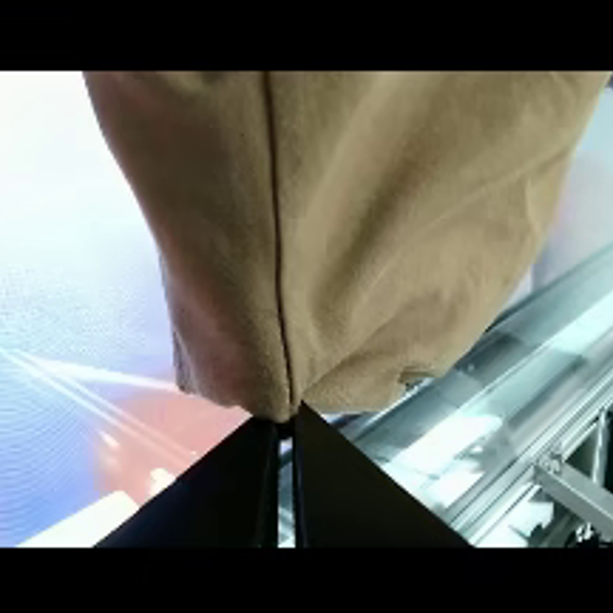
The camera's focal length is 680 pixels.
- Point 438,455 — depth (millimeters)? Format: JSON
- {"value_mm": 442}
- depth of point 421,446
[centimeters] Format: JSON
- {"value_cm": 42.2}
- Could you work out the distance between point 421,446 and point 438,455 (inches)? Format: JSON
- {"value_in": 1.0}
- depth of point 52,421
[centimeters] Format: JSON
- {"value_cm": 22.1}
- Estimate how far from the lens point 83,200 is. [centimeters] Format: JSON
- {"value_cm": 20.9}
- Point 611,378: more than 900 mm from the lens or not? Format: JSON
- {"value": false}
